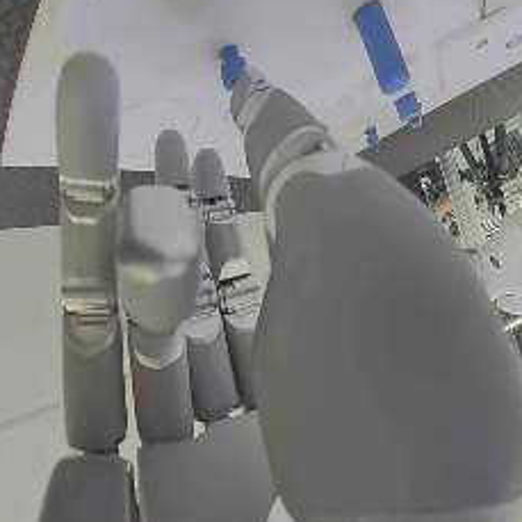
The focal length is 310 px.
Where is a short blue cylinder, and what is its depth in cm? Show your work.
Location: (372, 21)
Opposite edges: (365, 3), (399, 90)
Apparent span = sqrt((399 - 365)^2 + (90 - 3)^2) = 93 px
Physical span ≈ 4.2 cm
Depth = focal length * physical span / apparent span = 310 * 4.2 / 93 = 14.0 cm
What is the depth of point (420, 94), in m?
0.299
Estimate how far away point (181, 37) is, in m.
0.131
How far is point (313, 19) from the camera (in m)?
0.152
